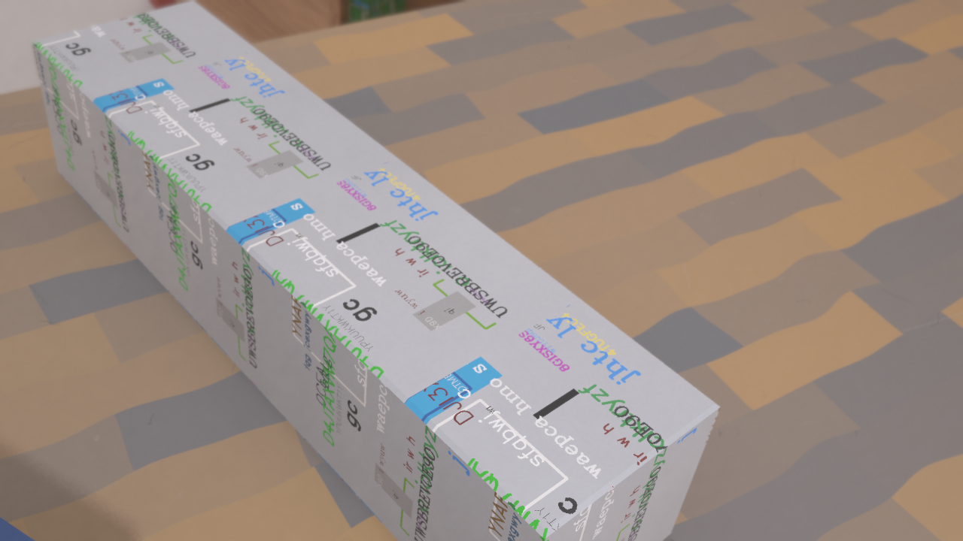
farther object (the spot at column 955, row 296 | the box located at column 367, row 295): The spot at column 955, row 296
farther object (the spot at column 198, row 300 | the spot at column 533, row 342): The spot at column 198, row 300
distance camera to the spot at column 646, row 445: 16.9 cm
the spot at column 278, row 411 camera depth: 21.8 cm
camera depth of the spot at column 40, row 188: 26.6 cm
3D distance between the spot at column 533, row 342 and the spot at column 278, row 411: 6.5 cm
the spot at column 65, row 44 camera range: 24.6 cm
